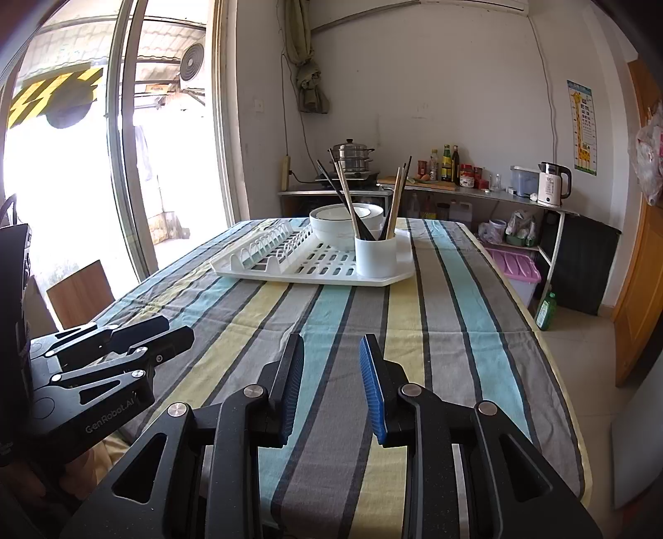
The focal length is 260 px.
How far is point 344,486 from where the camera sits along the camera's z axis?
5.41 inches

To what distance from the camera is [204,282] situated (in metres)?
0.447

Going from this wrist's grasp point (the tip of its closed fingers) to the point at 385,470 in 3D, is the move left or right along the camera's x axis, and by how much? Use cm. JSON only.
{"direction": "right", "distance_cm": 4.0}

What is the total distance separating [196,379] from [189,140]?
3009 millimetres

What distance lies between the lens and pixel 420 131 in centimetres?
144.3

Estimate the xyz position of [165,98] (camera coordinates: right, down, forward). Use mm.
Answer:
(-2068, -2266, 2111)

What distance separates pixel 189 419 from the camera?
0.062 m

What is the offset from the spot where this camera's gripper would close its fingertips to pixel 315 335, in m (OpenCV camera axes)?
(-0.017, 0.031, 0.168)

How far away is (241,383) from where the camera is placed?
9.18 inches

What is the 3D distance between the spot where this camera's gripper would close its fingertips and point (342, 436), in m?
0.105

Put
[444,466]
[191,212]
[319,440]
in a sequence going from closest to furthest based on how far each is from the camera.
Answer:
[444,466]
[319,440]
[191,212]

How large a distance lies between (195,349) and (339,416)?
19.5 cm

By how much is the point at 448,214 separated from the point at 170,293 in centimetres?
158.0

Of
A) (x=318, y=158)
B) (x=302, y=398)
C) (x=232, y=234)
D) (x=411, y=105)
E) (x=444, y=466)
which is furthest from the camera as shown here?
(x=318, y=158)

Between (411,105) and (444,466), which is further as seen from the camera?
(411,105)

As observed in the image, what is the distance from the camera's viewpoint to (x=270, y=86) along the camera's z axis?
1244mm

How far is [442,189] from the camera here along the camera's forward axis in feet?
3.843

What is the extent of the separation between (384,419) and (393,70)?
198.3 cm

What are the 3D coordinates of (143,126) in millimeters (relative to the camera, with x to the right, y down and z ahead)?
(-2084, -1702, 1904)

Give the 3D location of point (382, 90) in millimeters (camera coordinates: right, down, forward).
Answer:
(371, -1316, 1404)

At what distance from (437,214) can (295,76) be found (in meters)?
1.414

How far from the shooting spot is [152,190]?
8.227ft

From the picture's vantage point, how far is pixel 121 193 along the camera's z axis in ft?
2.567

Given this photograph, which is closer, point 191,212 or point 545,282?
point 545,282

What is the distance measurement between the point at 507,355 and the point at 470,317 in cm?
8.2

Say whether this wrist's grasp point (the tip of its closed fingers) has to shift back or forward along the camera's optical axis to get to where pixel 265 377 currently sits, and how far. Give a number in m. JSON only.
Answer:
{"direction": "back", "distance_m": 0.040}

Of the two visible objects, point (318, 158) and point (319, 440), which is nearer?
point (319, 440)
